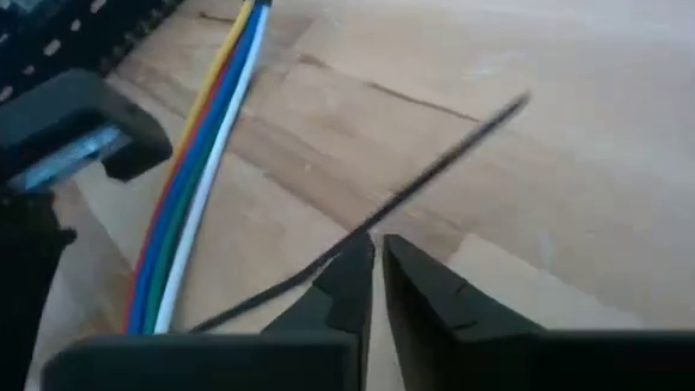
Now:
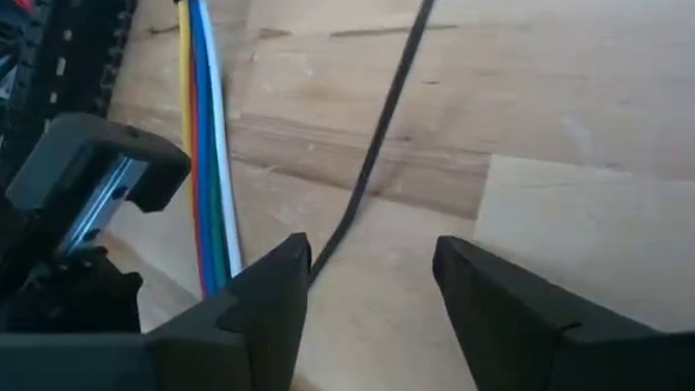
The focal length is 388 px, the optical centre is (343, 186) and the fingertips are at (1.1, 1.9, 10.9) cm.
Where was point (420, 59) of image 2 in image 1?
[440, 134]
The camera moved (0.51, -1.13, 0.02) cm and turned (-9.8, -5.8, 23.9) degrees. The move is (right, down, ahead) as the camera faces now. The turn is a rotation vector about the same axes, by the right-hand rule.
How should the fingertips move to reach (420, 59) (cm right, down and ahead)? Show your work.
Match in image 1: (440, 134)
Lens distortion: small
Corrected for the turn = (440, 134) rotated by (9.8, 5.8, -23.9) degrees = (441, 17)
Parallax in y = 17 - 59 = -42 px
Pixels from centre = 17 - 186 = -169 px
Depth = (focal length * move down - pixels from centre * move ahead) / parallax = (388 * (-1.13) - (-169) * 0.02) / (-42) = (-438.44 - (-3.38)) / (-42) = -435.06 / (-42) = 10.4 cm
Right of the camera = (x - centre x) * depth / focal length = (420 - 343) * 10.4 / 388 = 2.1 cm
Down from the camera = (y - centre y) * depth / focal length = (59 - 186) * 10.4 / 388 = -3.4 cm
From the fingertips = (right, down, depth) - fingertips = (2.1, -3.4, 10.4) - (1.1, 1.9, 10.9) = (1.0, -5.3, -0.5) cm
Would the fingertips close on that exact spot? no
